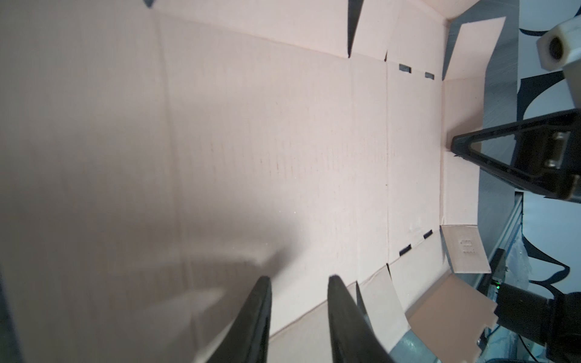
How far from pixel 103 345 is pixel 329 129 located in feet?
0.40

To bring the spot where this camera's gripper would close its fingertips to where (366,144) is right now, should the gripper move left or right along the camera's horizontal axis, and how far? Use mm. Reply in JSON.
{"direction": "right", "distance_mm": 48}

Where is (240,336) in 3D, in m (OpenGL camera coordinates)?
(-0.018, -0.046, -0.061)

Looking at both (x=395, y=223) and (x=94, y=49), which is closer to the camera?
(x=94, y=49)

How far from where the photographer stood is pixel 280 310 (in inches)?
4.24

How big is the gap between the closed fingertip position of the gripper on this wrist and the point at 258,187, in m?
0.05

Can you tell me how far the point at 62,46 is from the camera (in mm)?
57

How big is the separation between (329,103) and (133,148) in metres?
0.09

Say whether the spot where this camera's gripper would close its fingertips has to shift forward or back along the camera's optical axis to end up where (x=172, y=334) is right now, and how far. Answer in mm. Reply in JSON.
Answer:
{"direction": "back", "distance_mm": 17}

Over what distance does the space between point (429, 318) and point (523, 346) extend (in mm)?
627

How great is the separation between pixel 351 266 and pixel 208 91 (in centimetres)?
12.9

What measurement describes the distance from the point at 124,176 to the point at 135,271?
0.101 feet

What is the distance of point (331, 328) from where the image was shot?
0.08 m

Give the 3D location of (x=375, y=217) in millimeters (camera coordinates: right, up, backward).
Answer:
(58, -31, -152)

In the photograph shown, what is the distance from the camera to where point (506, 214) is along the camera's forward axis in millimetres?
424

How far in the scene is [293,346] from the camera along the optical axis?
114 millimetres

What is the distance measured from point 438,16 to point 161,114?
242 millimetres

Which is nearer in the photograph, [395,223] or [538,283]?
[395,223]

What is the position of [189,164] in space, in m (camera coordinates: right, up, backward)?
(-0.041, 0.003, -0.078)

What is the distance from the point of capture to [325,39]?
0.365 feet

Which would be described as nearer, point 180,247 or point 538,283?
point 180,247

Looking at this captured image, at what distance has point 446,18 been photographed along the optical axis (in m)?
0.19

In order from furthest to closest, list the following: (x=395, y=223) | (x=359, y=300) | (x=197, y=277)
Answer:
(x=395, y=223)
(x=359, y=300)
(x=197, y=277)

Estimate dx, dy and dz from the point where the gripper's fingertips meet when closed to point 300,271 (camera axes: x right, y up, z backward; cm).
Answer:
(0.2, 0.0, -1.9)

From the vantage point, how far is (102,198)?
0.209ft

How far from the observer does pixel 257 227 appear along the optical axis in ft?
0.32

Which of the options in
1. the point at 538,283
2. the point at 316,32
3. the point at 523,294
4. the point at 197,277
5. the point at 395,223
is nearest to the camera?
the point at 197,277
